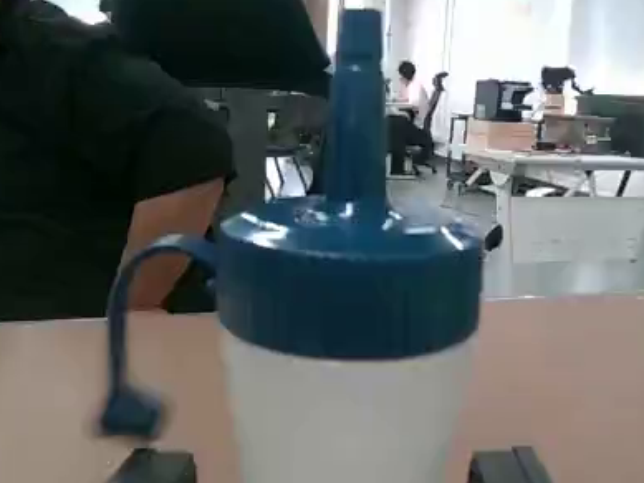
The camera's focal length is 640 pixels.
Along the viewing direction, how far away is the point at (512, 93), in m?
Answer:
It's 2.363 meters away.
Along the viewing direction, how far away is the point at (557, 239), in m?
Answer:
It's 2.365 meters away.
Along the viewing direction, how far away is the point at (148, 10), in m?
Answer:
It's 1.094 meters away.
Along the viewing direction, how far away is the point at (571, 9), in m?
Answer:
It's 4.945 meters away.
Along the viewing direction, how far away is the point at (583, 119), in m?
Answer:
It's 2.362 meters away.
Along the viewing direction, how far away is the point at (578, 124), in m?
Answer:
It's 2.360 meters away.
